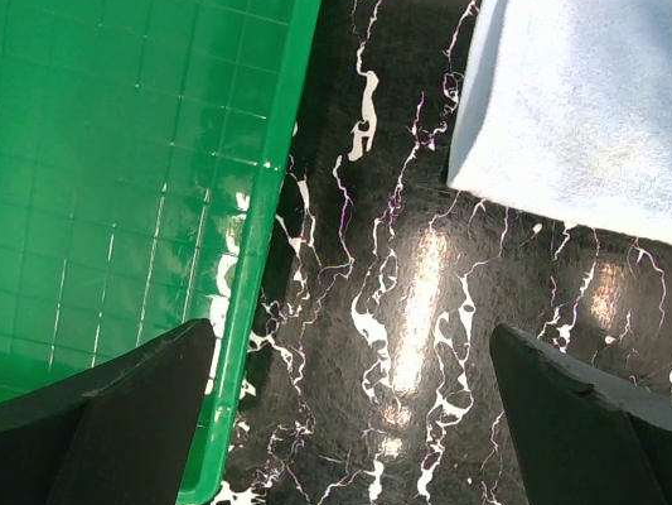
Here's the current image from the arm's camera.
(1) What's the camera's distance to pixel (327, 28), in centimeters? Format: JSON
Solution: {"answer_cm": 29}
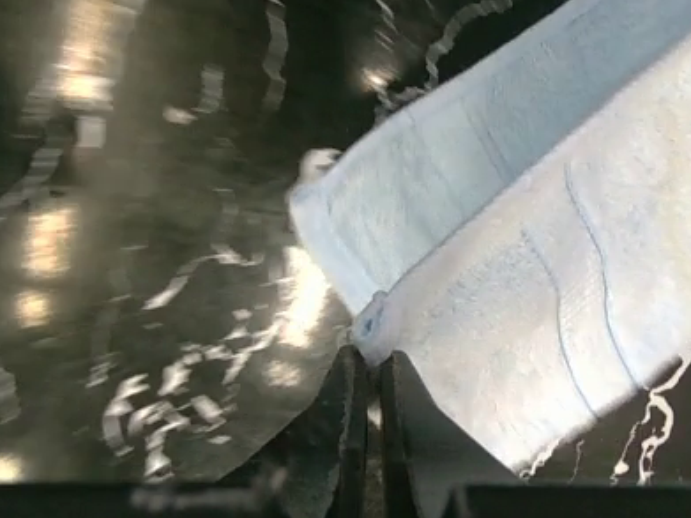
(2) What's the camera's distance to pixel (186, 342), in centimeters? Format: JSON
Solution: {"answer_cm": 29}
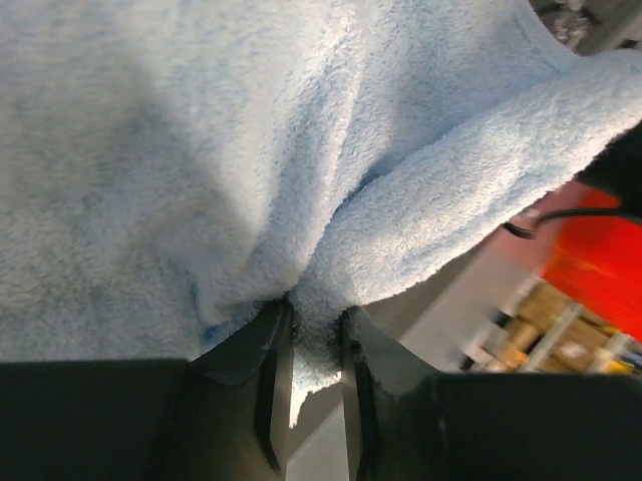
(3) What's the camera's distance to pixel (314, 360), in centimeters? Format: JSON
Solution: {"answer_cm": 13}
